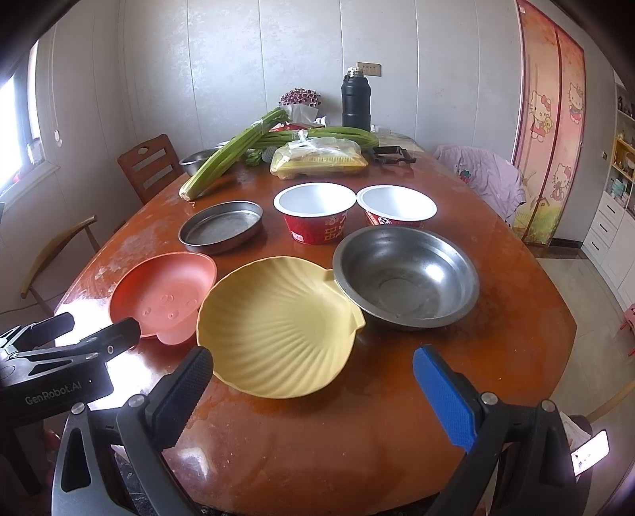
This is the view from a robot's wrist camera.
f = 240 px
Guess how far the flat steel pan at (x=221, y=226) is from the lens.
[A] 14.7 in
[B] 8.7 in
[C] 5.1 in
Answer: A
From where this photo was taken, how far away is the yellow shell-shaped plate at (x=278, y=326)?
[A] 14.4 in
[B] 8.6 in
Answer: B
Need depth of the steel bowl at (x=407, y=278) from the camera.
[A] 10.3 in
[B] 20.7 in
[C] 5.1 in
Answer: A
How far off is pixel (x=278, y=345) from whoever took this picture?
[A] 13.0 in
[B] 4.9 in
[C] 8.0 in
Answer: C
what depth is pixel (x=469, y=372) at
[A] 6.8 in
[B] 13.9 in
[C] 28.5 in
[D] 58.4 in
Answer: A
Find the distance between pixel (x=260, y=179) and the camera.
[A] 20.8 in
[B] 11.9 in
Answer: A
